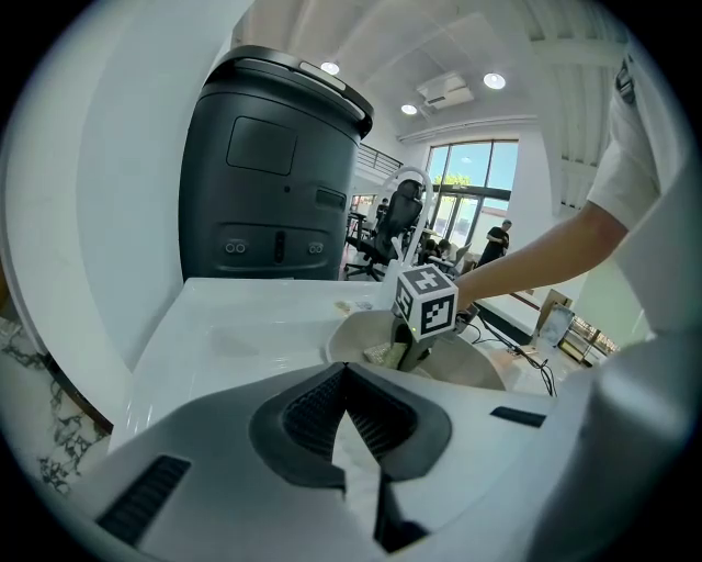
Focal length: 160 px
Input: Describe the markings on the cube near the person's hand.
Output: Black-and-white square marker patterns
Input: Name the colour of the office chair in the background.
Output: The office chair is black.
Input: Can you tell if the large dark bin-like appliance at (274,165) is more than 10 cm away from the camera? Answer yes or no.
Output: Yes
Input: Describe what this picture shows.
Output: A fisheye view over a gripper shows a person's arm reaching to a pale basin on a glossy white surface, with a large dark appliance behind it and a bright room with office chairs and tall windows in the background.
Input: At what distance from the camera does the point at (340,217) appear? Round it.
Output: 52 cm
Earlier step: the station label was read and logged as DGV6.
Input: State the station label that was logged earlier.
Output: The station label logged earlier was DGV6.
